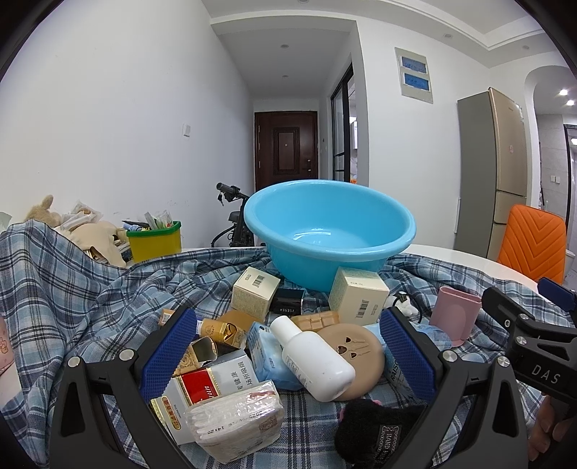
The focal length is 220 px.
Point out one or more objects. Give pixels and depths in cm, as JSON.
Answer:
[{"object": "white bottle", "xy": [312, 357], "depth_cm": 15.3}, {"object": "light blue basin", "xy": [328, 235], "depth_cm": 51.0}, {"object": "tan round compact", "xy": [357, 354], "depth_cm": 18.3}, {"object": "tissue pack", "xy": [234, 422], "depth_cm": 8.4}, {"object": "yellow-green bin", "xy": [155, 242], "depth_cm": 44.7}, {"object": "red-and-white pack", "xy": [202, 386], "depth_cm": 13.2}]

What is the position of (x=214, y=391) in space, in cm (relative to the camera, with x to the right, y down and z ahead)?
(-5.5, 11.0, 13.2)

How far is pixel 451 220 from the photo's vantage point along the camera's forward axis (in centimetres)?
159.6

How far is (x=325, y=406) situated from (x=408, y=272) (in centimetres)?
30.9

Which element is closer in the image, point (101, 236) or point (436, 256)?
point (101, 236)

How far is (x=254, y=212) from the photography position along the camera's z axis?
1.194 ft

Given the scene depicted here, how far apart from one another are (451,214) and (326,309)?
76.05 inches

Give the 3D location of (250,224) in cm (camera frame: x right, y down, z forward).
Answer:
(-5.6, -2.7, 32.1)

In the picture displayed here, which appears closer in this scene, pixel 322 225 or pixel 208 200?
pixel 322 225

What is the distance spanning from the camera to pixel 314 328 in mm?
223

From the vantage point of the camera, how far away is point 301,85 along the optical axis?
2.95 m

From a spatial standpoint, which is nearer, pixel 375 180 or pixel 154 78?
pixel 154 78

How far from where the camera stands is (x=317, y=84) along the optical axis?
2.85 m

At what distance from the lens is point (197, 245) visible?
4.905ft

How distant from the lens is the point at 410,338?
0.08 meters

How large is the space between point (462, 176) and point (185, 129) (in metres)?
2.21

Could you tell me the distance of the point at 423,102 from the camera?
1.29m

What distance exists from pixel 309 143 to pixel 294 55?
1.99 m
